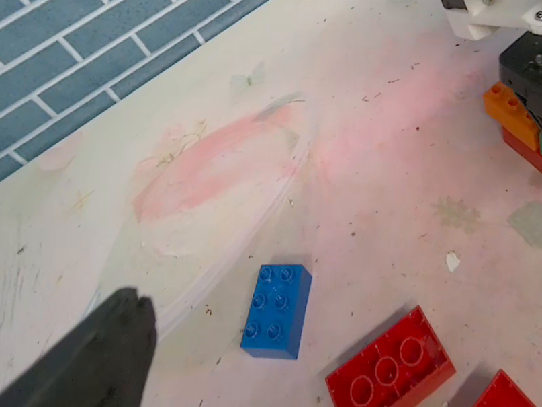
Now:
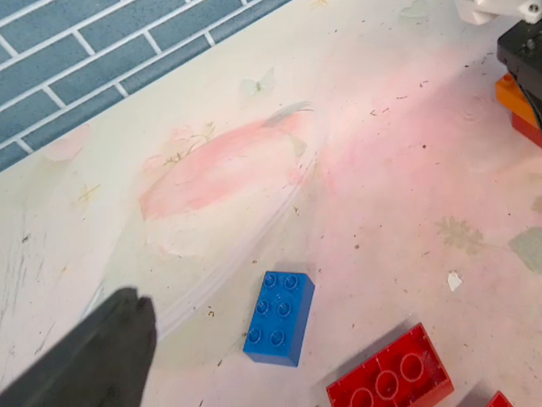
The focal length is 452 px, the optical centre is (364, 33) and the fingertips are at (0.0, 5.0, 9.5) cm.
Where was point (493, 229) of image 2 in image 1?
[491, 207]
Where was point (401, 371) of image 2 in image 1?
[401, 356]
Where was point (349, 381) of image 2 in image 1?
[348, 370]
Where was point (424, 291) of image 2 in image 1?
[422, 274]
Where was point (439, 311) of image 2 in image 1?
[438, 293]
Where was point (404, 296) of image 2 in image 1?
[402, 280]
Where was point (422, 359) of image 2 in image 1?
[421, 343]
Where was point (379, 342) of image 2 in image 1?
[379, 328]
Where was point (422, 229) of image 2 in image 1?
[418, 211]
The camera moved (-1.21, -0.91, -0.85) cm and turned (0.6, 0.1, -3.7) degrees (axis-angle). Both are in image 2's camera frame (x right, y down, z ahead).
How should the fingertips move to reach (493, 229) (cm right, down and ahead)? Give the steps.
Match in image 1: (491, 207)
Lens distortion: small
Without the rotation = (491, 207) rotated by (-0.6, -0.1, 3.7) degrees = (479, 220)
Disparity in x = 479 − 493 = -14 px
Pixels from centre = 479 − 364 = 115 px
Depth = (focal length × move right − pixels from centre × move ahead) ÷ disparity = (452 × (-1.21) − 115 × (-0.85)) ÷ (-14) = (-546.92 − (-97.75)) ÷ (-14) = -449.17 ÷ (-14) = 32.1 cm
Right of the camera ≈ 9.2 cm
Down from the camera ≈ 12.9 cm
From the fingertips = (right, down, depth) − fingertips = (9.2, 12.9, 32.1) − (0.0, 5.0, 9.5) = (9.2, 7.9, 22.6) cm
Between the fingers? no
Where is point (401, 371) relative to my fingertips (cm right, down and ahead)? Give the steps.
Match in image 1: (401, 356)
Lens distortion: small
Without the rotation = (401, 356) rotated by (-0.6, -0.1, 3.7) degrees = (379, 365)
Disparity in x = 379 − 401 = -22 px
Pixels from centre = 379 − 364 = 15 px
Depth = (focal length × move right − pixels from centre × move ahead) ÷ disparity = (452 × (-1.21) − 15 × (-0.85)) ÷ (-22) = (-546.92 − (-12.75)) ÷ (-22) = -534.17 ÷ (-22) = 24.3 cm
Right of the camera ≈ 2.0 cm
Down from the camera ≈ 16.9 cm
From the fingertips = (right, down, depth) − fingertips = (2.0, 16.9, 24.3) − (0.0, 5.0, 9.5) = (2.0, 11.9, 14.8) cm
Between the fingers? no
